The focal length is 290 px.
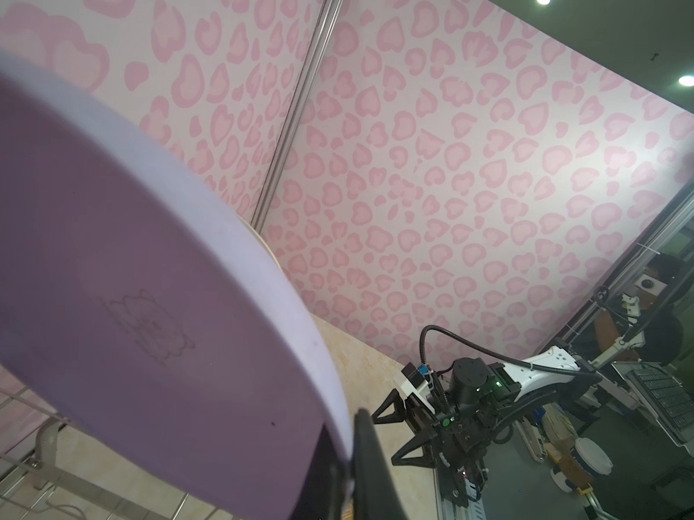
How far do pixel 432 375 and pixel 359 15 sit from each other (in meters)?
0.824

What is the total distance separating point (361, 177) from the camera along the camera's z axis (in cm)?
88.2

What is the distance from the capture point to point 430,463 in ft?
1.680

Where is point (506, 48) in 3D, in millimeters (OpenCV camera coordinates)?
(397, -493, 722)

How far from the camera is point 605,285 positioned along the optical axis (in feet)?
2.737

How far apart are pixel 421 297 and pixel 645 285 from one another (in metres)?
0.599

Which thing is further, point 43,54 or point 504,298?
point 504,298

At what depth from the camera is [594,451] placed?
821 mm

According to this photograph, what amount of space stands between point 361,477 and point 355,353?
35.29 inches

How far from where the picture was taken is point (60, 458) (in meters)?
0.435

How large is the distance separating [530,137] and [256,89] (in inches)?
27.76

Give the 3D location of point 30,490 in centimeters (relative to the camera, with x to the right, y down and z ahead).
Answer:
(-43.3, 29.6, 39.7)

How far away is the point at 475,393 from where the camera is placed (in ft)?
1.741

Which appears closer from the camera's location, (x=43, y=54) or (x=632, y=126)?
(x=43, y=54)

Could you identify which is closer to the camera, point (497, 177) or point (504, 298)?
point (497, 177)

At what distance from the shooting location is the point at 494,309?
95.3cm

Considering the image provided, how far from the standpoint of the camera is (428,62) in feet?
2.478
